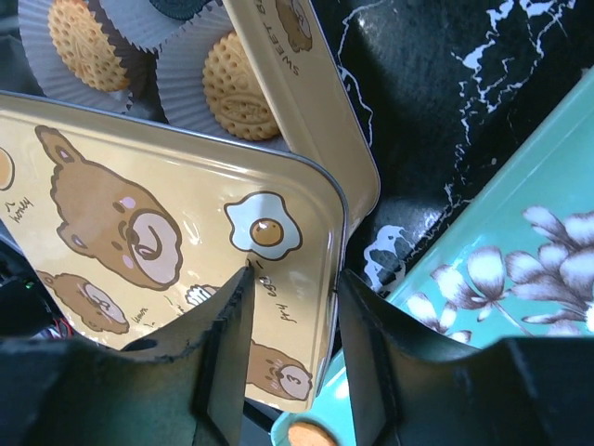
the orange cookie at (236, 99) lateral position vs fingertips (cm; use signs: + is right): -2.6
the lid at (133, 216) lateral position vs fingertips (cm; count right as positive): -6.9
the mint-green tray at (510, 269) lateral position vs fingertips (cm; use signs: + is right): 9.3
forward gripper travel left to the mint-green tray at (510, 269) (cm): 0.5
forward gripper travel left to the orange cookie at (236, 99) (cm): 6.4
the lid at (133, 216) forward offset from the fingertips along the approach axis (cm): 2.1
